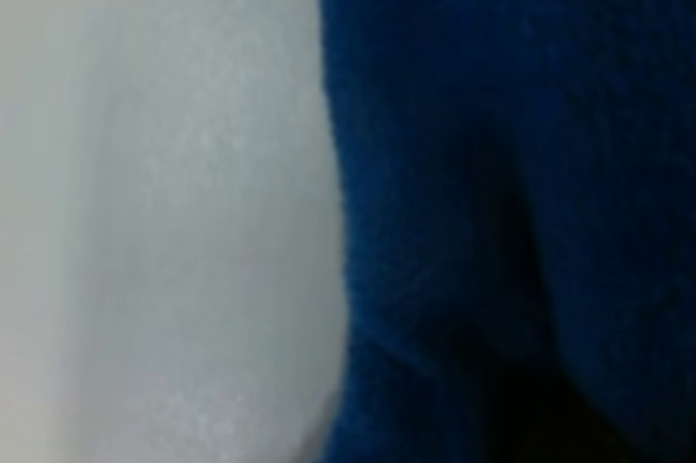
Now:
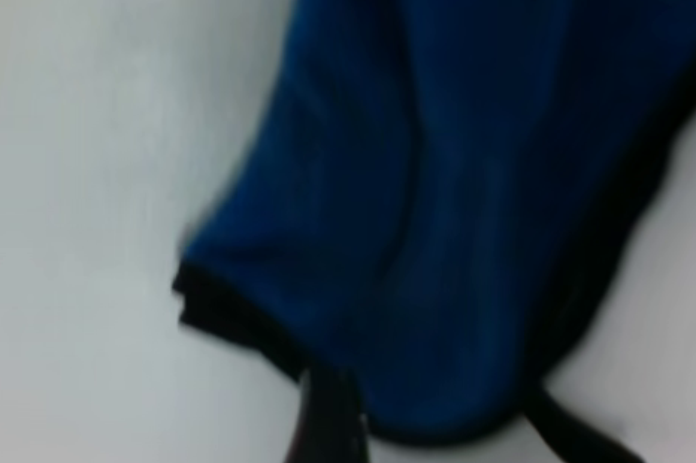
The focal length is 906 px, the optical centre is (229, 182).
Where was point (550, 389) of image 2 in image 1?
out of view
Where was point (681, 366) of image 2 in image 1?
out of view
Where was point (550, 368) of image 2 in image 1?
out of view
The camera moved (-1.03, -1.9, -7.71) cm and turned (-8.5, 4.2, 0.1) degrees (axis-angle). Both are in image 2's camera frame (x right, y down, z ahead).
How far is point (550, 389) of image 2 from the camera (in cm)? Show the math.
In image 1: out of view, so can't triangulate
Depth by eye ≈ 22.9 cm
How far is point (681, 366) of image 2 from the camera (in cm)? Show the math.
In image 1: out of view, so can't triangulate
Depth by eye ≈ 22.7 cm
